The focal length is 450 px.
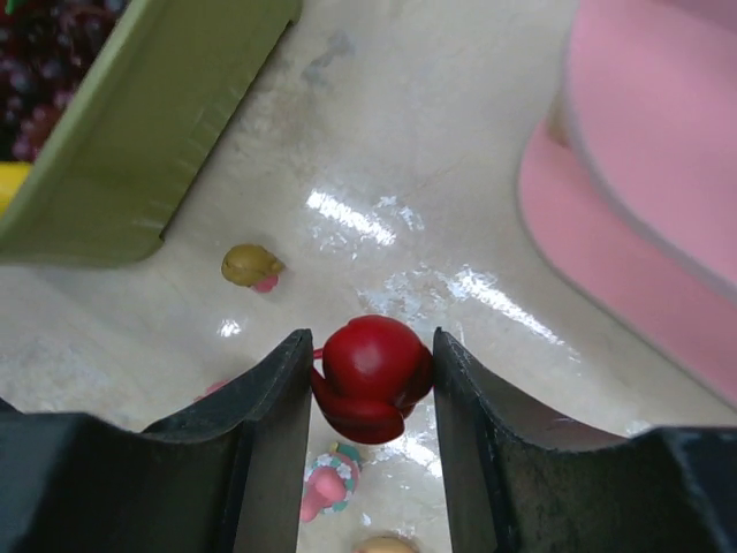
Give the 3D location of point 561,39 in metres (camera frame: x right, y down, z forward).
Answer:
(0.154, -0.205, 0.376)

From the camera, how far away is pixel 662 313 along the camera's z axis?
0.32 meters

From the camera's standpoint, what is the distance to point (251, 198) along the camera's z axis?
0.41 m

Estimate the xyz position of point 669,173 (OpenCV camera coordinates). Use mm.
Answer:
(113, -43, 173)

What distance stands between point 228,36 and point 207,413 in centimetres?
33.4

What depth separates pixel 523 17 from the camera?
383 mm

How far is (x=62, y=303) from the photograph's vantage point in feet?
1.43

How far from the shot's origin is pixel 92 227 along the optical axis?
314 mm

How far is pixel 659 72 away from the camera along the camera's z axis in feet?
0.58

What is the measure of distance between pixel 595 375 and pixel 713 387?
76 mm

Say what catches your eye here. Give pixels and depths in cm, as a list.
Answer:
- red toy (375,373): 12.8 cm

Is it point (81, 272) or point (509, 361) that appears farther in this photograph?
point (81, 272)

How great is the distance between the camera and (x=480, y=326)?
1.211 feet

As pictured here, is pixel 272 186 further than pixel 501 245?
Yes

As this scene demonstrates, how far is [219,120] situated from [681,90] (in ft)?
1.09

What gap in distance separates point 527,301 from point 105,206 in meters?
0.32

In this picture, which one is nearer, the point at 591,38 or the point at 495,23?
the point at 591,38

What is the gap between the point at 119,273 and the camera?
0.43 metres
